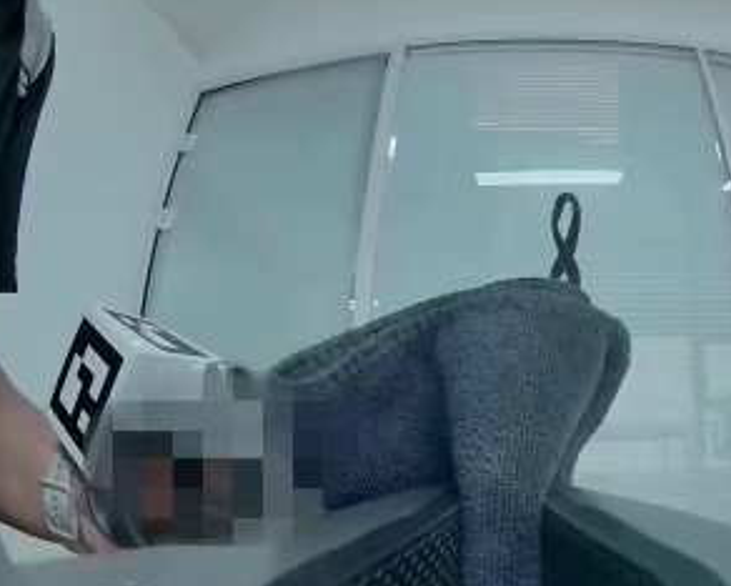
What depth would a depth sensor at the camera report for pixel 209,159? No need to be exact.
Answer: 58 inches.
what depth is pixel 256,329 at
No need to be exact.
Answer: 47 inches.
How far back from the lens is pixel 534,51? No need to be exact.
Answer: 42 inches.
Tell me whether pixel 689,429 is closer to the camera than pixel 466,73. Return a boolean.
Answer: True
